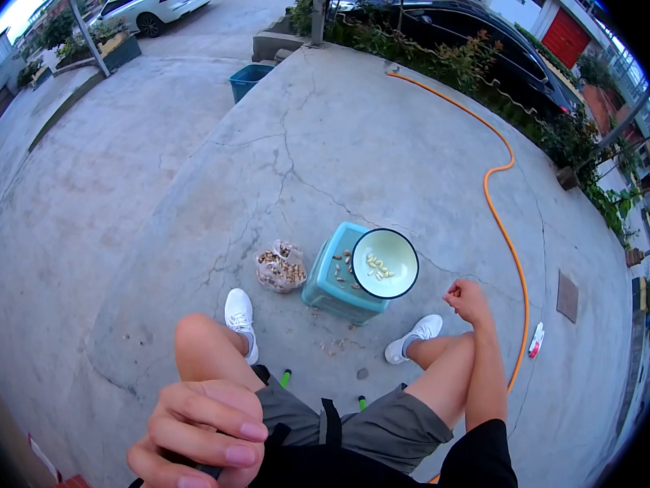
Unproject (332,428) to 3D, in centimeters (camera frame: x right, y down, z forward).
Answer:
(2.5, 39.6, 43.2)

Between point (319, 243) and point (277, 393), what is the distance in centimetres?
64.5

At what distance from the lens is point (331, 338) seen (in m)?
0.91

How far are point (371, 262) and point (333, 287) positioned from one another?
0.14m

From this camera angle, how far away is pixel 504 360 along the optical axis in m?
0.92

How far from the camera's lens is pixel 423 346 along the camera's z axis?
0.66m

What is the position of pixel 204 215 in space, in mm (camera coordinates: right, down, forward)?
(-536, -128, 1023)

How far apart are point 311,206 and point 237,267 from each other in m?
0.41

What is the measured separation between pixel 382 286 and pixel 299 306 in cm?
40.3

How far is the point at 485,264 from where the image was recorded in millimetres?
1102

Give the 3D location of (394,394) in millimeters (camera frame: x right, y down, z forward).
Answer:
(172, 353, 498)

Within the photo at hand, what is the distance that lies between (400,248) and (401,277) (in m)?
0.09

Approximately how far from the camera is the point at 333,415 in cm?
49.2

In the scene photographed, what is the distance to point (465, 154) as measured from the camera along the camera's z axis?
135.6cm

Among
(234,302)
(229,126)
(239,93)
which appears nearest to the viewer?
(234,302)

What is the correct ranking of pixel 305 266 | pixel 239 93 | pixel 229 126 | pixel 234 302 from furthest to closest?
pixel 239 93, pixel 229 126, pixel 305 266, pixel 234 302

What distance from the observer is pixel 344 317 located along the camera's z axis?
93.7cm

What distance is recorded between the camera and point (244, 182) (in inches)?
42.59

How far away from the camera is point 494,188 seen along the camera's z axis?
4.078ft

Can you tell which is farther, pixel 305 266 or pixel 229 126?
pixel 229 126

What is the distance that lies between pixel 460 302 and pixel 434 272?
60.2 cm

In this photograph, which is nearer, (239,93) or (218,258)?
(218,258)

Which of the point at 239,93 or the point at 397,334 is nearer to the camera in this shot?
the point at 397,334
